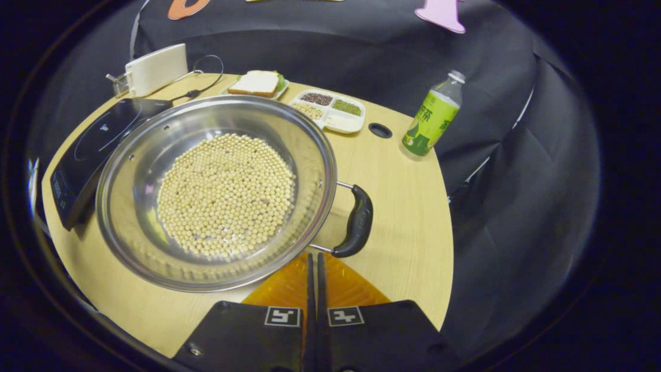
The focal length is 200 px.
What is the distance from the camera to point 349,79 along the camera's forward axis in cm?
54.3

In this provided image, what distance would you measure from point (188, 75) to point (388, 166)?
74.5cm

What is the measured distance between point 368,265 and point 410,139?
0.263 m

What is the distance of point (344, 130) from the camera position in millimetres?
344

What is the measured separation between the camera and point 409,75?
1.614 feet

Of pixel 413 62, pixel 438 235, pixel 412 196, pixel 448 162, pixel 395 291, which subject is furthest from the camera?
pixel 448 162

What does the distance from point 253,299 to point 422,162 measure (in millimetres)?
387

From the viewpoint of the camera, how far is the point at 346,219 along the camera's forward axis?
24.3cm

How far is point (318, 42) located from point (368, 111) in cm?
32.0

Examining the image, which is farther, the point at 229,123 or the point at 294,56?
the point at 294,56

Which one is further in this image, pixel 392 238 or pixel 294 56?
pixel 294 56

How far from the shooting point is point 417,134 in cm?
31.8

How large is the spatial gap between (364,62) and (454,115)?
38.8 cm

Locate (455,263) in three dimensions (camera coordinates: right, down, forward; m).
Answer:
(0.565, 0.391, 0.654)

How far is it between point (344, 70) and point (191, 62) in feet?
2.076

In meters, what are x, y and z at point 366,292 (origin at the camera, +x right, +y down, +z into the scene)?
(0.022, 0.068, 0.092)

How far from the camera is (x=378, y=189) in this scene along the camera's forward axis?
289 mm

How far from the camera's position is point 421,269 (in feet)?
0.710

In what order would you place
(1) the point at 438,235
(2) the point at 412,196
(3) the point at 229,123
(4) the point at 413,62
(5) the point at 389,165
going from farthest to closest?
1. (4) the point at 413,62
2. (5) the point at 389,165
3. (2) the point at 412,196
4. (1) the point at 438,235
5. (3) the point at 229,123

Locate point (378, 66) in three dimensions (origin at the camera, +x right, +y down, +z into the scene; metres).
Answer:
(0.164, -0.426, 0.486)

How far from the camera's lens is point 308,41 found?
441 mm

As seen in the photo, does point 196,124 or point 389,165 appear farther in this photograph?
point 389,165

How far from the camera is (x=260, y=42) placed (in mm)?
442
